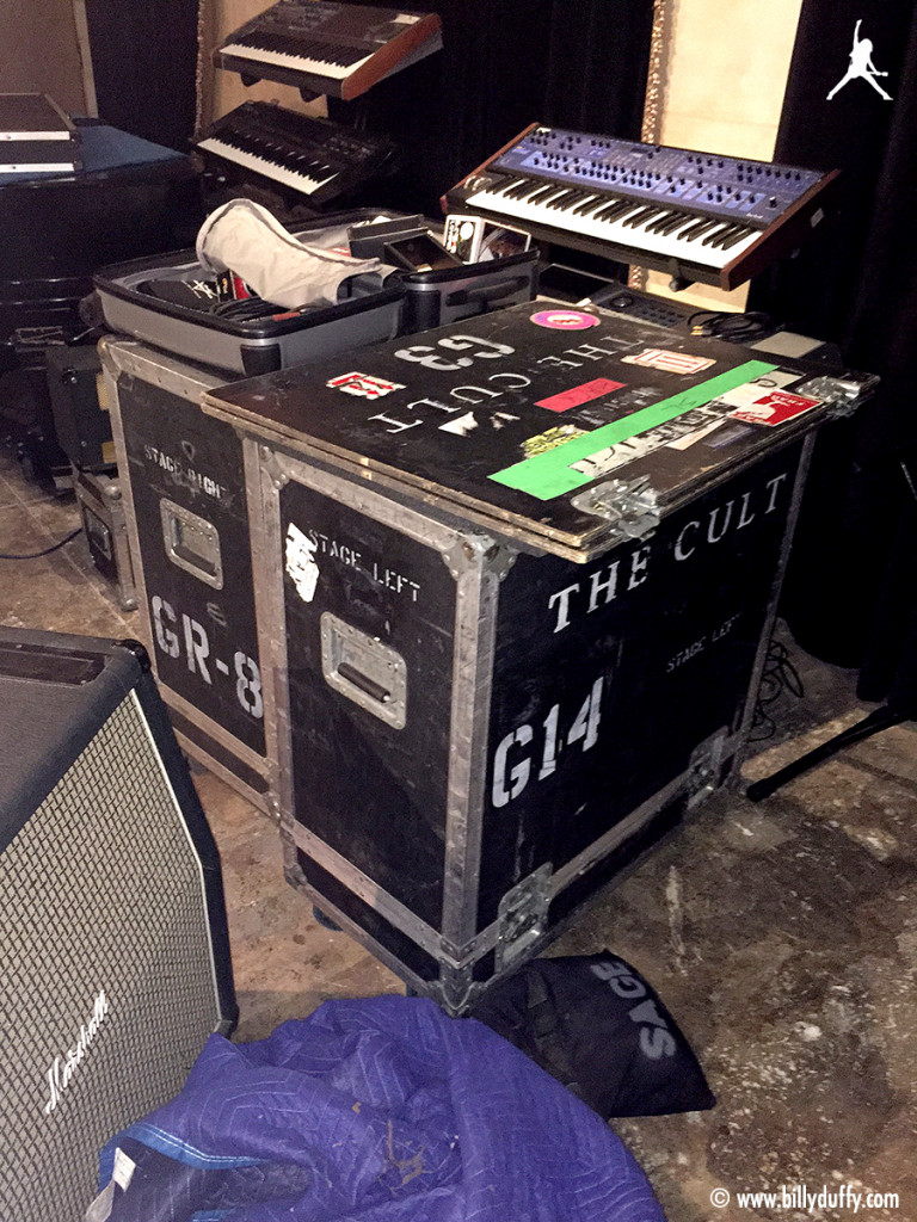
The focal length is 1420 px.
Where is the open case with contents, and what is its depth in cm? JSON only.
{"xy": [231, 323], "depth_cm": 260.3}
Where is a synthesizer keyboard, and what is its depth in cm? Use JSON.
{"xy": [650, 204], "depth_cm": 333.7}
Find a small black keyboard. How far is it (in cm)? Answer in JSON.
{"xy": [297, 150], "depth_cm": 459.9}
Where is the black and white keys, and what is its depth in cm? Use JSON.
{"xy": [616, 218], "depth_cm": 332.8}
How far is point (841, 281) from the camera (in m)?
3.432
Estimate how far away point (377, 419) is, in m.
2.450
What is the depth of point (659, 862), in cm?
306.4
